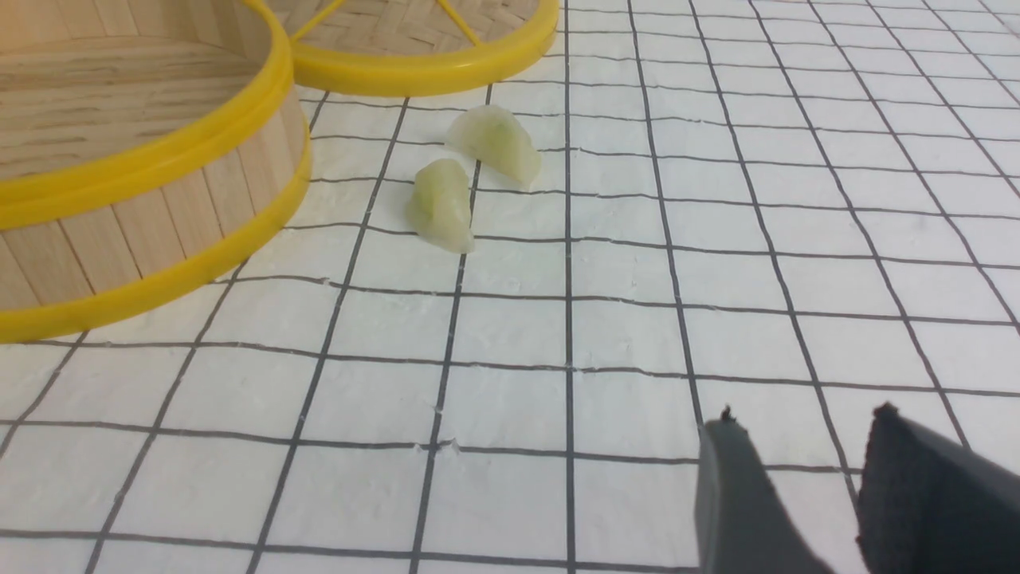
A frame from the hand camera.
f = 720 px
A ruler laid along the white dumpling seen at (x=487, y=136) would read about 5.0 centimetres.
The true width of the white dumpling seen at (x=487, y=136) is 2.9 centimetres.
